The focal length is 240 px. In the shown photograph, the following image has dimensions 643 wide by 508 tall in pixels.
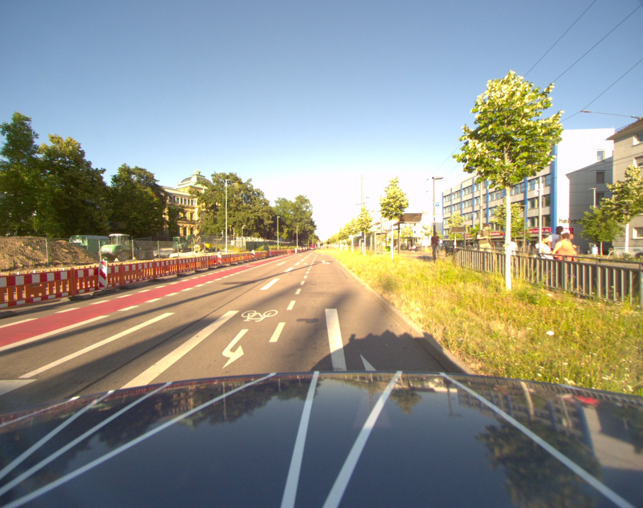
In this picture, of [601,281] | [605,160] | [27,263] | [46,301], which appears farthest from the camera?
[605,160]

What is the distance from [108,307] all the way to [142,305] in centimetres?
100

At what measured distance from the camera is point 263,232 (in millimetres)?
72940

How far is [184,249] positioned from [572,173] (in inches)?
2502

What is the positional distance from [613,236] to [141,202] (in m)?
66.7

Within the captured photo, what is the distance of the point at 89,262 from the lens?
1855 centimetres

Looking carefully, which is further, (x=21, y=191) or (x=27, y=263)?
(x=21, y=191)

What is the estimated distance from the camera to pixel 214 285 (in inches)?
442

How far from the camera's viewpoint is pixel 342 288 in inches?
377

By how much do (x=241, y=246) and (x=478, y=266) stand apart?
44.4m

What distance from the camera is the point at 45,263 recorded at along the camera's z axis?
50.9 ft

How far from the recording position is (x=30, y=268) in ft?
47.8

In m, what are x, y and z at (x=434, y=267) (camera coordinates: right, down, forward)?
(5.13, 0.62, 11.29)

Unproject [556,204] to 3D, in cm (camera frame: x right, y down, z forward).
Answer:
(3709, -778, 3922)

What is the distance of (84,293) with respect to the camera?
8.79m

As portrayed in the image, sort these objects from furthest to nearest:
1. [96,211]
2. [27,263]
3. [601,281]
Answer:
1. [96,211]
2. [27,263]
3. [601,281]

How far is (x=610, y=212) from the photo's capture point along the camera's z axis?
1651cm

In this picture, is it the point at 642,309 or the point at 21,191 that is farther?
the point at 21,191

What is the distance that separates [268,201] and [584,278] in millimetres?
70447

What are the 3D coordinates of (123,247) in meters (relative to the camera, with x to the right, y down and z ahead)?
(-19.09, -0.64, 23.19)

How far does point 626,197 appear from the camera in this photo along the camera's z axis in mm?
15357

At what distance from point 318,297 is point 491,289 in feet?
15.6
